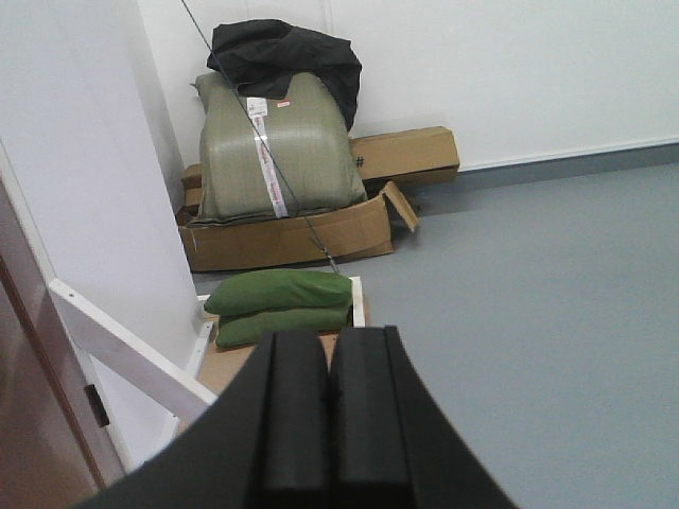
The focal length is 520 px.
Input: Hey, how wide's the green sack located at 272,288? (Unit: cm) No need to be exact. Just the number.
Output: 12
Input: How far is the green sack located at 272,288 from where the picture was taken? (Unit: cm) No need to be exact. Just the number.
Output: 163
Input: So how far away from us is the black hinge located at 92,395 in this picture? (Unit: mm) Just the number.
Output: 1055
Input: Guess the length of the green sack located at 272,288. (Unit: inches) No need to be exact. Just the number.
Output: 18
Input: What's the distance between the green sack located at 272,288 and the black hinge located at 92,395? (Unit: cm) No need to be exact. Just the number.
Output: 66
